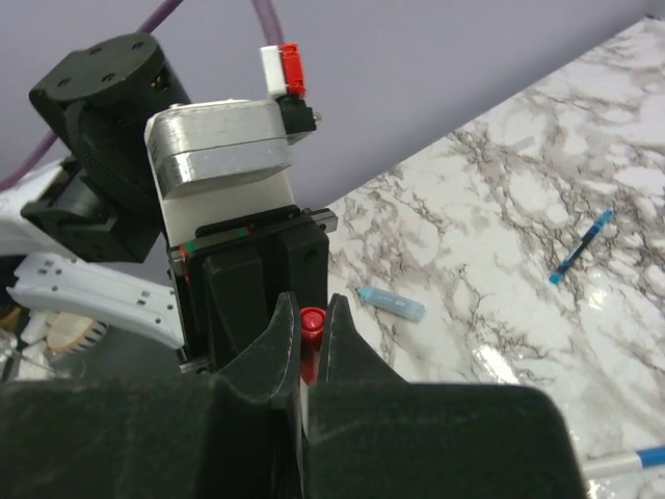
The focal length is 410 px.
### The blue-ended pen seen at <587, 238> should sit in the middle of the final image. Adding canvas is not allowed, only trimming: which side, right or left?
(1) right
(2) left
2

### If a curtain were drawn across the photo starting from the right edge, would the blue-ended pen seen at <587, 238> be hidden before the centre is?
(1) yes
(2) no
1

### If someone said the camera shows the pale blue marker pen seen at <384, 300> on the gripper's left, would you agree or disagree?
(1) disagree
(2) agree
1

